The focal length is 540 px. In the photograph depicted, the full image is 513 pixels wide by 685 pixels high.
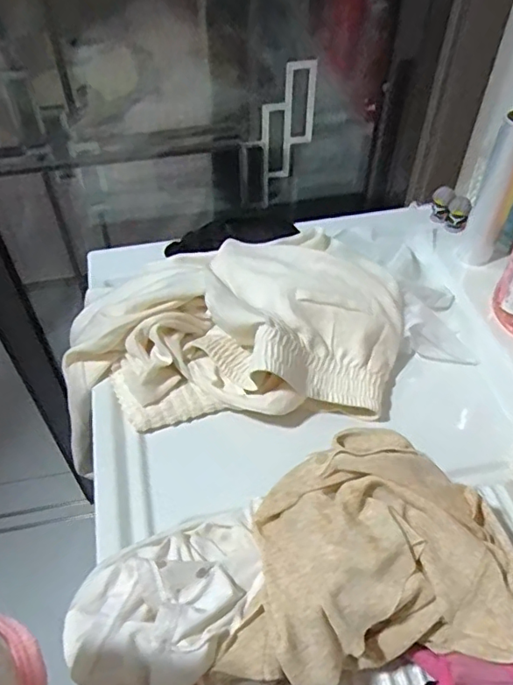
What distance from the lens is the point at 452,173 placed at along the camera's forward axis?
0.86m

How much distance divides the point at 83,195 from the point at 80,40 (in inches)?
36.63

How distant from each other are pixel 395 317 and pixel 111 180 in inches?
18.95

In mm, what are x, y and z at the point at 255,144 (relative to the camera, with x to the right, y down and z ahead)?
(-2, -281, 799)

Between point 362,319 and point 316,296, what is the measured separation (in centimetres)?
6.5

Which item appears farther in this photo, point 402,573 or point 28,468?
point 28,468

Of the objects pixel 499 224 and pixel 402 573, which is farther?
pixel 499 224

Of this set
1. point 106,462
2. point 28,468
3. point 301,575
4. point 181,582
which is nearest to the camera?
point 301,575

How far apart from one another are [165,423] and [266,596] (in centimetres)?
25.7

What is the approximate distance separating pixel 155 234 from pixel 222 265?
0.30 metres

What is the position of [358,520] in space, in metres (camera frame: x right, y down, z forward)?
(0.087, 0.153, 0.450)

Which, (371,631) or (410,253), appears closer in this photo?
(371,631)

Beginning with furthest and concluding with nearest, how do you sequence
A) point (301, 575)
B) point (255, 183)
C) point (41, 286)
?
1. point (41, 286)
2. point (255, 183)
3. point (301, 575)

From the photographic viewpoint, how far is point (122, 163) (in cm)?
84.0

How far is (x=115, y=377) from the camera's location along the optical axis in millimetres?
647

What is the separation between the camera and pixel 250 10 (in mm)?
800

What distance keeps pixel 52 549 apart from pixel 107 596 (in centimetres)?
112.4

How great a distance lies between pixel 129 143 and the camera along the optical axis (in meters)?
0.84

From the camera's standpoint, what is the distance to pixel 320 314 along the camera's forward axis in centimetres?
63.6

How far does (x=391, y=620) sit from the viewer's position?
428 millimetres

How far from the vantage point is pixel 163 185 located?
0.89 m

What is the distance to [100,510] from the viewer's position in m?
0.56

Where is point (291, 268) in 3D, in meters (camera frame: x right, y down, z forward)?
(0.043, -0.089, 0.669)
